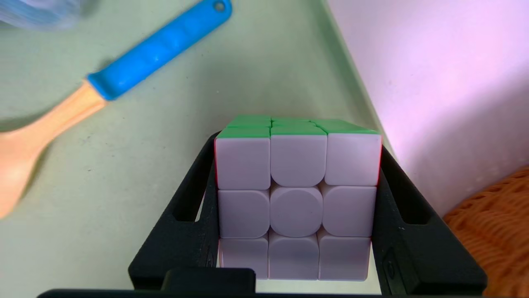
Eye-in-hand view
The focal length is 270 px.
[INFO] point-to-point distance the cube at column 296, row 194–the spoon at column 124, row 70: 4 inches
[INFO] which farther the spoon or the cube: The spoon
